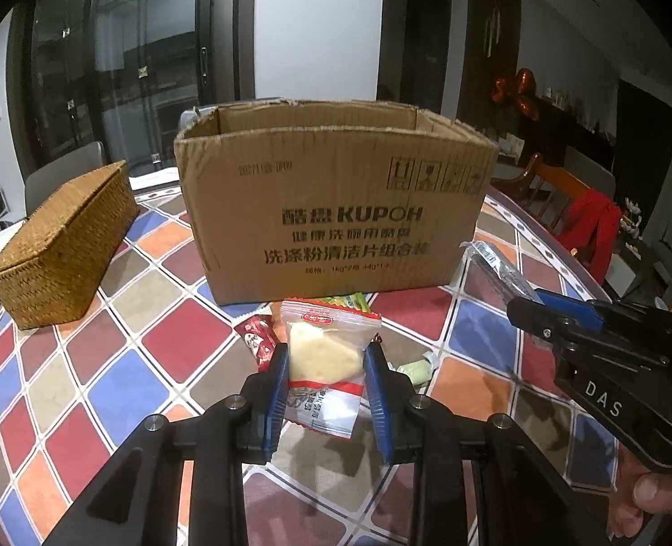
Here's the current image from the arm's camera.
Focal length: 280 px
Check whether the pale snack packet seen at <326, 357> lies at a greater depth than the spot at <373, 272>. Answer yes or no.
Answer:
no
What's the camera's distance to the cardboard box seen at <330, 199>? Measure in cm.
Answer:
Estimated at 18.2 centimetres.
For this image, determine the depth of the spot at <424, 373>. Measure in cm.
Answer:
18.8 centimetres or so.
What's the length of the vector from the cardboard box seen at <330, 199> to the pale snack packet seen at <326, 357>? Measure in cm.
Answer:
I'd say 11.0 centimetres.
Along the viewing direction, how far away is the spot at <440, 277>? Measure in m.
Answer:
I'd estimate 0.261 metres.
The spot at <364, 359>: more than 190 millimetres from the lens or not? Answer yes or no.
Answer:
no
